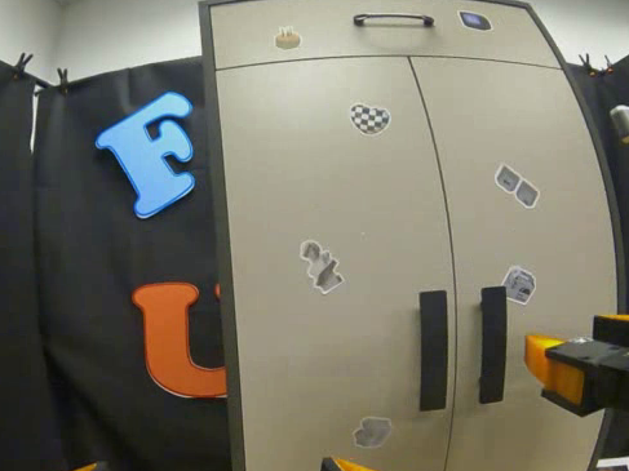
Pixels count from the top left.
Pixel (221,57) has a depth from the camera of 48.4 centimetres.
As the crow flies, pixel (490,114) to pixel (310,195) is 26.5 centimetres.
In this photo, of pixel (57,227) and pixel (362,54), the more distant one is pixel (57,227).
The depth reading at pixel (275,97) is 47.3 centimetres.
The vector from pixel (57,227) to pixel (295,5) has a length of 82.3 centimetres.
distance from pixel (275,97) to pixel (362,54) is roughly 13.5 centimetres
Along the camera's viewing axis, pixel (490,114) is 47.4 centimetres out.
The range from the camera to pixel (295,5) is 50.3 centimetres.
